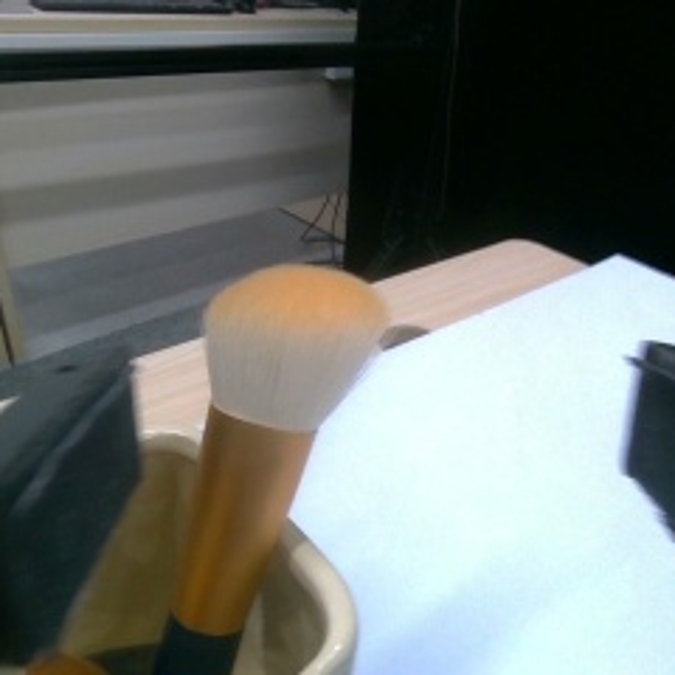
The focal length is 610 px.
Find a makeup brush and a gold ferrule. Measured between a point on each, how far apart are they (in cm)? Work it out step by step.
Makeup brush: pixel (296, 319), depth ≈ 11.2 cm
Gold ferrule: pixel (251, 457), depth ≈ 11.9 cm
Difference in the image plane ≈ 2.8 cm
Depth difference = 11.9 - 11.2 = 0.7 cm
Distance = √(difference in the image plane² + depth difference²) = √(2.8² + 0.7²) = 2.9 cm
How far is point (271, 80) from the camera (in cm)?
152.5
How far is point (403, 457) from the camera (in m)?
0.314
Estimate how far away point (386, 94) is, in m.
1.251
